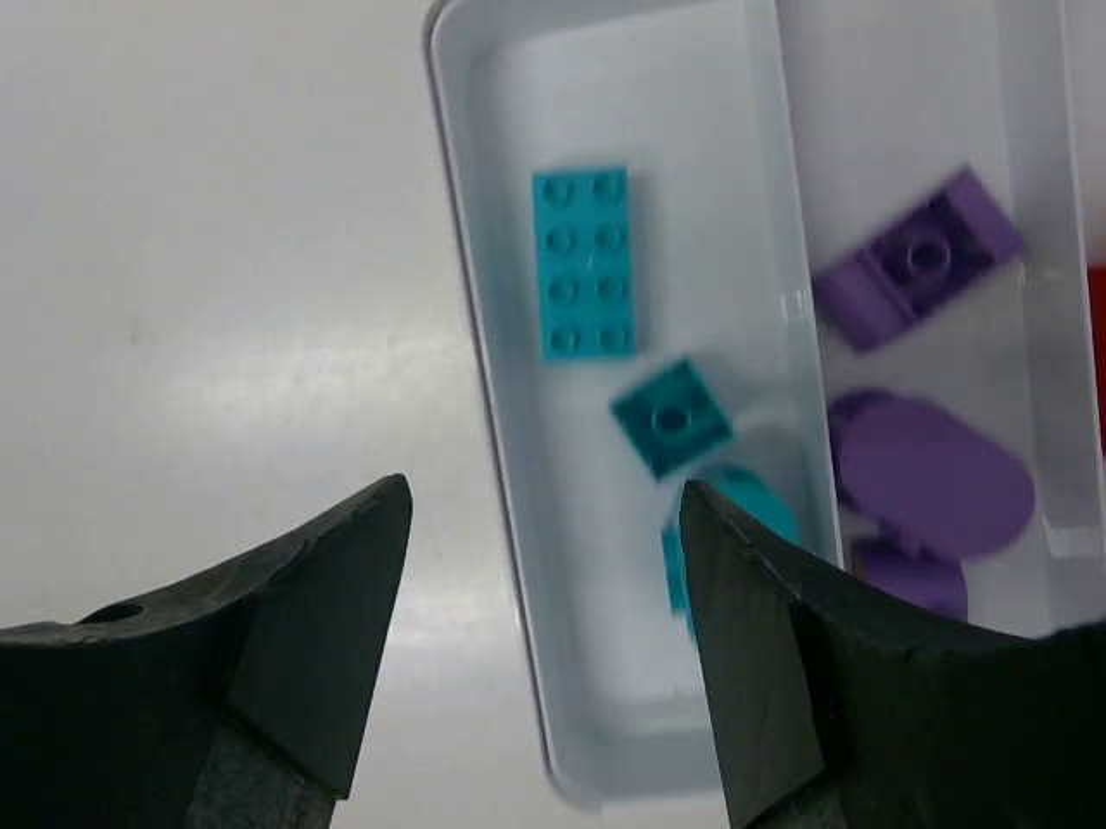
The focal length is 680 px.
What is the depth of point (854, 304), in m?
0.22
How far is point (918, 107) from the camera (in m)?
0.23
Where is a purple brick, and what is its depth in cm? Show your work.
Location: (923, 259)
Edge pixels: (887, 226), (944, 305)
Size in pixels = √((944 - 887)² + (305 - 226)²) = 97 px
Real size ≈ 3.1 cm
Depth = focal length · real size / size in pixels = 680 · 3.1 / 97 = 21.7 cm
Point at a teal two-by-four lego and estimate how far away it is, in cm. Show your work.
Location: (581, 206)
Edge pixels: (579, 170), (589, 358)
Size in pixels = √((589 - 579)² + (358 - 170)²) = 188 px
Real size ≈ 6.0 cm
Depth = focal length · real size / size in pixels = 680 · 6.0 / 188 = 21.7 cm
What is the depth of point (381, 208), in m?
0.25
